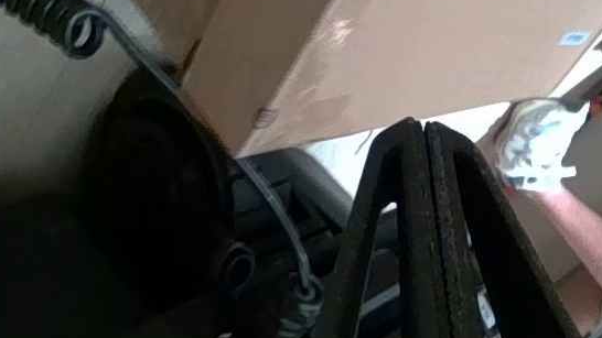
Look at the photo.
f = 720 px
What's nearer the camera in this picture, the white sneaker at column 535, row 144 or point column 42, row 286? point column 42, row 286
